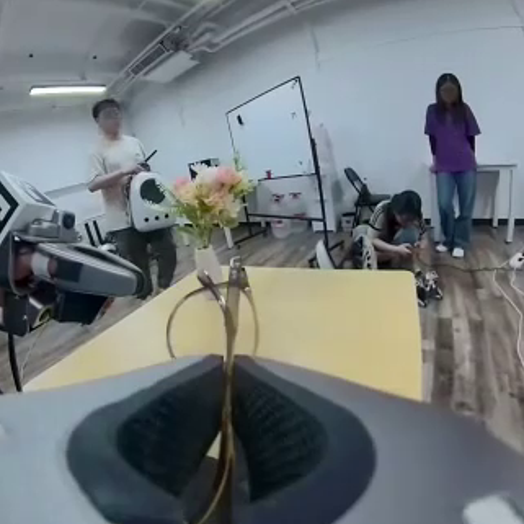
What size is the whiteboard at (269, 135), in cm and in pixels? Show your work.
Physical size ≈ 89.9 cm
Opposite edges: (262, 94), (276, 176)
Size in the image = √((276 − 262)² + (176 − 94)²) = 83 px
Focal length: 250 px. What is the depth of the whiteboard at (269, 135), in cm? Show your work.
Distance from the camera = focal length × physical size / size in the image = 250 × 89.9 / 83 = 270.8 cm
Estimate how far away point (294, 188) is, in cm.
343.2
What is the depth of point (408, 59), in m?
2.075
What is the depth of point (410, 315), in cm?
35.7
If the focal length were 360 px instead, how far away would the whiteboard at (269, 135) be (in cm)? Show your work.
Distance from the camera = focal length × physical size / size in the image = 360 × 89.9 / 83 = 389.9 cm
